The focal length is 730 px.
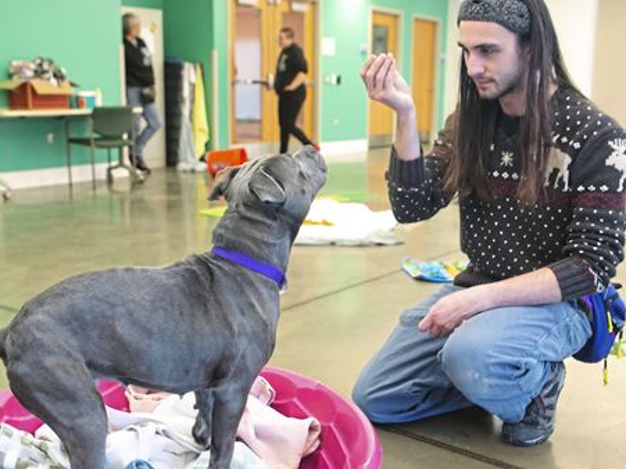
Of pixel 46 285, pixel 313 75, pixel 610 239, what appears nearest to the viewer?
pixel 610 239

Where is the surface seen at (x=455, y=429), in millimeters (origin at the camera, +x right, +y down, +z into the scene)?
(416, 568, 2122)

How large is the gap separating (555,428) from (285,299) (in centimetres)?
155

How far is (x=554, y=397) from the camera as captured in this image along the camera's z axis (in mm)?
2016

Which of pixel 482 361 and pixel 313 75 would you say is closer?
pixel 482 361

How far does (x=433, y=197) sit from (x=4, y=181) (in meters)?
6.08

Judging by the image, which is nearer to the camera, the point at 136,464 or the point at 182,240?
the point at 136,464

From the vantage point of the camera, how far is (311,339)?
287 cm

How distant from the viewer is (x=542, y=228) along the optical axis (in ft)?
6.45

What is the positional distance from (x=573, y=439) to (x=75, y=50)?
22.7 feet

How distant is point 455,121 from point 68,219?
406cm

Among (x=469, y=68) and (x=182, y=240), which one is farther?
(x=182, y=240)

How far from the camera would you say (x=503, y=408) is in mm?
1926

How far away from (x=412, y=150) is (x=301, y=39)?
9.61m

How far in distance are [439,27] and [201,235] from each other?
10813 mm

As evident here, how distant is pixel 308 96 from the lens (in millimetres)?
11517

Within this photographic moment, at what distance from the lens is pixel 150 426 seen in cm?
180

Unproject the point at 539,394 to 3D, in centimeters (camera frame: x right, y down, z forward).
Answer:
(61, 43, 198)

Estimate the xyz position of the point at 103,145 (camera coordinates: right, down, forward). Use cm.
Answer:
(-211, -90, 724)

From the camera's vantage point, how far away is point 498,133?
6.67 feet

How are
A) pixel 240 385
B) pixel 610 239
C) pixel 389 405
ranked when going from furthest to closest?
pixel 389 405 > pixel 610 239 > pixel 240 385

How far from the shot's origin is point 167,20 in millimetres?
9646

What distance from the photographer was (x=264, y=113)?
1083cm
